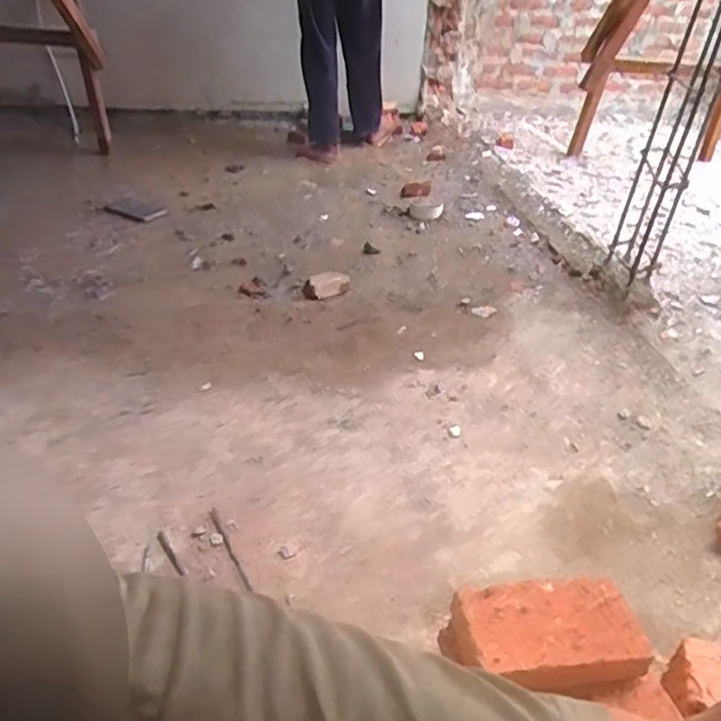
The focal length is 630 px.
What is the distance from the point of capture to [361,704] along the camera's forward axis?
21.2 centimetres

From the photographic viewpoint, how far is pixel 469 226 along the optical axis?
6.629 ft

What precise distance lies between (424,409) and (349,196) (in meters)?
1.106

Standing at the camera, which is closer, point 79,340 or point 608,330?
point 79,340

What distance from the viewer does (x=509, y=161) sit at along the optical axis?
2.528 meters

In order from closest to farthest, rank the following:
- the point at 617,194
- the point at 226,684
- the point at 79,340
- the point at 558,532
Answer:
the point at 226,684 < the point at 558,532 < the point at 79,340 < the point at 617,194

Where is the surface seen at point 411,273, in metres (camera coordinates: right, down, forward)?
(0.142, -0.240, 1.741)

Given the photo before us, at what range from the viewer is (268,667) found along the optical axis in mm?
225

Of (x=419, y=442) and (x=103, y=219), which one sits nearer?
(x=419, y=442)

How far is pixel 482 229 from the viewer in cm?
202.5

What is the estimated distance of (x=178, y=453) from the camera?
3.781 ft

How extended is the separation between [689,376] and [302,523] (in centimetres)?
91.5

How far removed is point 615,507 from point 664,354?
503 mm

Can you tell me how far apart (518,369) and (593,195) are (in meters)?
1.118

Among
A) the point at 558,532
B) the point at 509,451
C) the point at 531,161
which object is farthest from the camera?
the point at 531,161

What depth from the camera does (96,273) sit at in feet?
5.381

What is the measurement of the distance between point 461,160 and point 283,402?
64.31 inches

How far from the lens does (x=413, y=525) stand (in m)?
1.043

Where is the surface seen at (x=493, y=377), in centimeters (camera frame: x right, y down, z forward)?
(29.5, 3.7, 139.2)

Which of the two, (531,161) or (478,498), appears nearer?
(478,498)

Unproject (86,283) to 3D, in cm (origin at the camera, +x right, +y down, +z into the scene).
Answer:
(-70.9, -19.8, 162.6)

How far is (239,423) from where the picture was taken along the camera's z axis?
1.223 m

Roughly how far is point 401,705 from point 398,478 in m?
0.927
